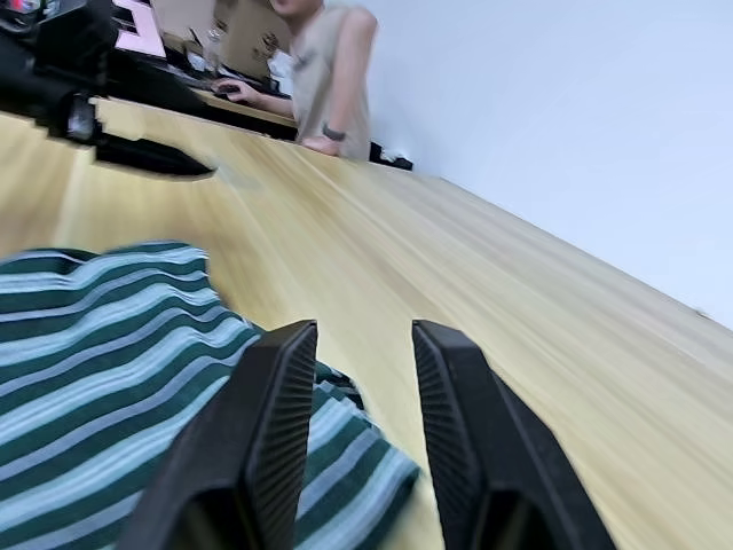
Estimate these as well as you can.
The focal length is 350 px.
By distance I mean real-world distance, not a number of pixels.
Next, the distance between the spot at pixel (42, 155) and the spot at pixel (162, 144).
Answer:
approx 20.6 cm
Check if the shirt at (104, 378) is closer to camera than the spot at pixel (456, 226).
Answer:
yes
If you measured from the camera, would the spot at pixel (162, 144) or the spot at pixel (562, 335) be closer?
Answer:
The spot at pixel (162, 144), it seems.
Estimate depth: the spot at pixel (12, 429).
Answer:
It's roughly 13.3 cm from the lens.
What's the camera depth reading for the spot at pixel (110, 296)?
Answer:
About 19.6 cm from the camera.
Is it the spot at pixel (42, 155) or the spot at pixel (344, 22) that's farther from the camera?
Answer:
The spot at pixel (344, 22) is further away.
